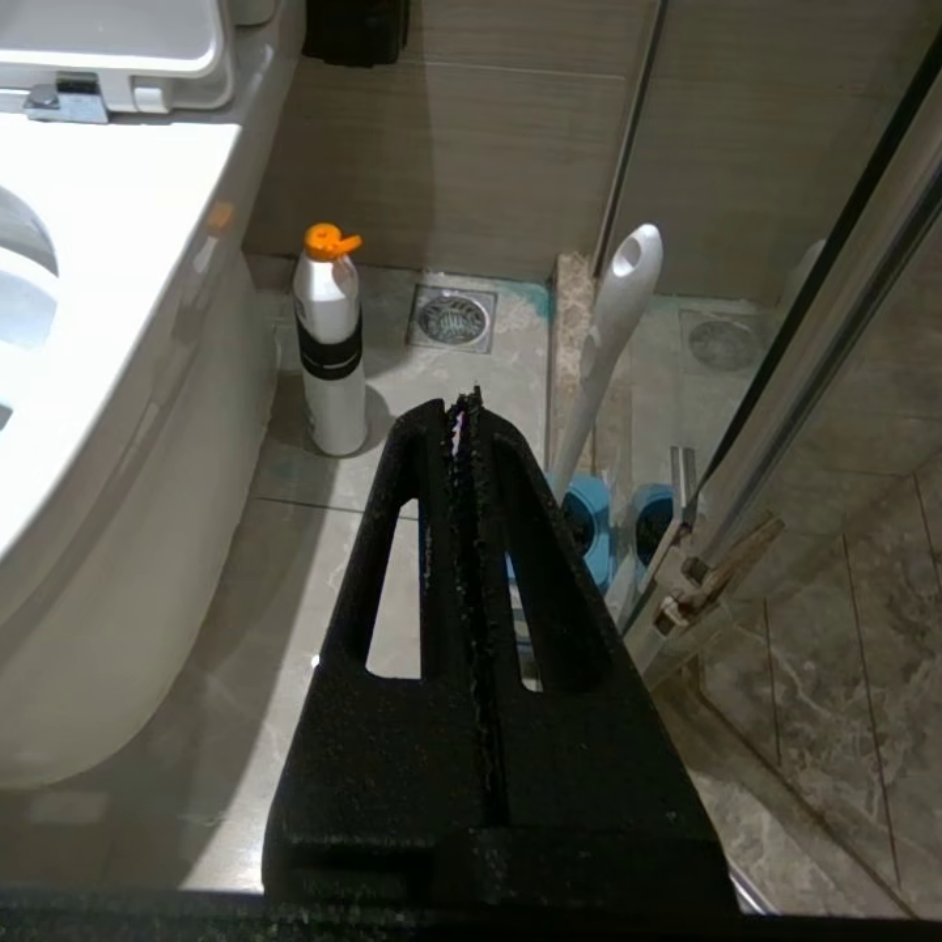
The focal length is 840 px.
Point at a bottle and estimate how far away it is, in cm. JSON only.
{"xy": [330, 344], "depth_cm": 73.6}
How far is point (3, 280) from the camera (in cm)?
58.6
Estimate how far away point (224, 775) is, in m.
0.71
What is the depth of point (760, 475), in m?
0.36
